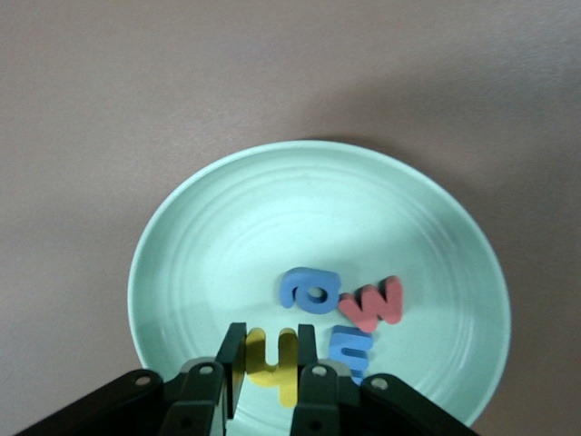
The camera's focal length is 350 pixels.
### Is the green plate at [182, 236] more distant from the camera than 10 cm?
yes

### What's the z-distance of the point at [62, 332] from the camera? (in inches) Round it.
around 9 in

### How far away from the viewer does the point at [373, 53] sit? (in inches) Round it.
around 7 in

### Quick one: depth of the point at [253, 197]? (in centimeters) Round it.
around 19 cm

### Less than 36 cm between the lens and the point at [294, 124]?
yes

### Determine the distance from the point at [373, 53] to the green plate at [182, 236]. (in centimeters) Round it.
around 14 cm

